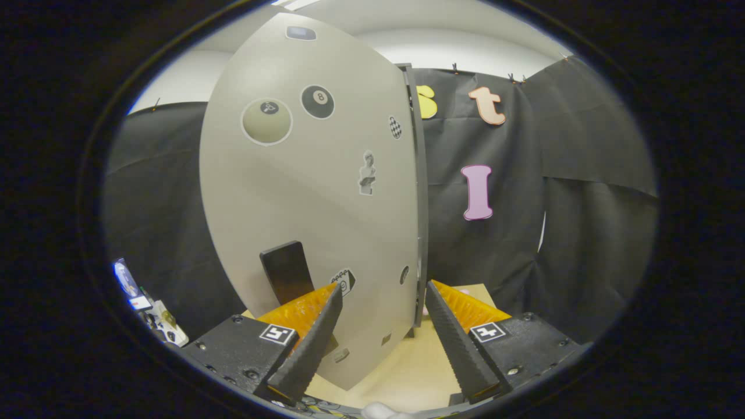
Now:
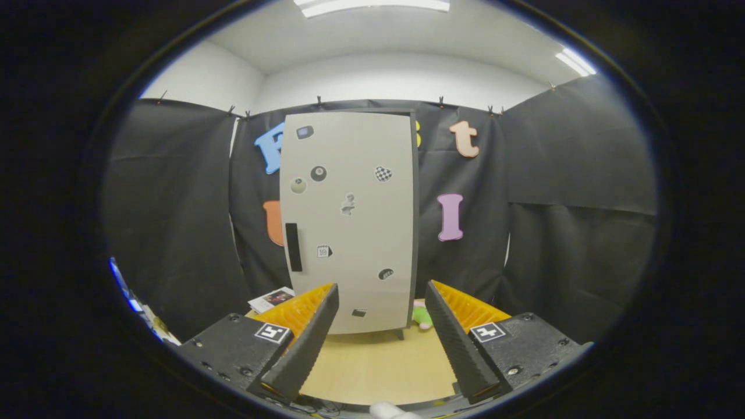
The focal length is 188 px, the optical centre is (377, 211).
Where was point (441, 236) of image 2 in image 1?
[467, 214]
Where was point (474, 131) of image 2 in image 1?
[496, 98]
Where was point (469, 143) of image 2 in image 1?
[493, 110]
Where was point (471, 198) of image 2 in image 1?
[501, 171]
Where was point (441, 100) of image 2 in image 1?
[454, 67]
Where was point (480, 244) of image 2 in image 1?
[512, 225]
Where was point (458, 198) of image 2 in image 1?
[486, 170]
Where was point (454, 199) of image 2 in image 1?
[481, 172]
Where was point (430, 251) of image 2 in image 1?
[454, 232]
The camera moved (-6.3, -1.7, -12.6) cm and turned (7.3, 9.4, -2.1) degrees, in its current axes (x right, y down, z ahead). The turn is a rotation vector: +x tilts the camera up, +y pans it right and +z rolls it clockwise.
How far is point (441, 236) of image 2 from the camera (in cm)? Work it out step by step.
Same point in image 1: (467, 214)
Lens distortion: too large to triangulate
Depth ≈ 105.0 cm
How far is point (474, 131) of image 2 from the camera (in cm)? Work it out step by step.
Same point in image 1: (496, 98)
Lens distortion: too large to triangulate
Depth ≈ 101.5 cm
